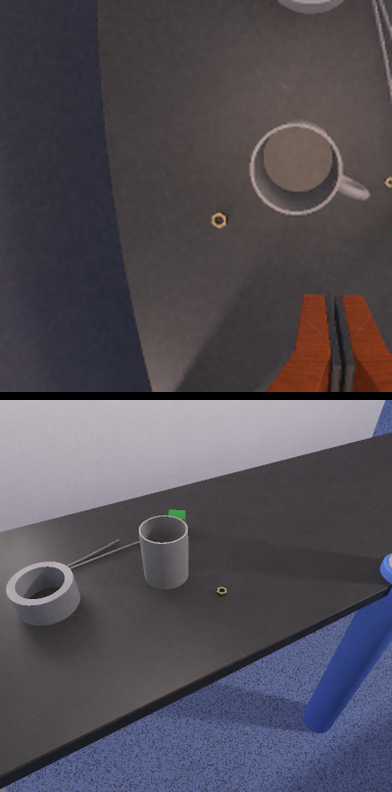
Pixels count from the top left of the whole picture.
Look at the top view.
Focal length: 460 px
In this photo, of pixel <123, 351> and pixel <353, 233>, the one closer to the camera is pixel <353, 233>.
Between pixel <213, 196> and pixel <29, 76>, the greater distance from the camera belongs to pixel <29, 76>.
The real-world distance between pixel <255, 85> and the mug at <300, 169> is approximately 4.0 inches.
The mug at <300, 169> sits 18.9 inches from the camera.
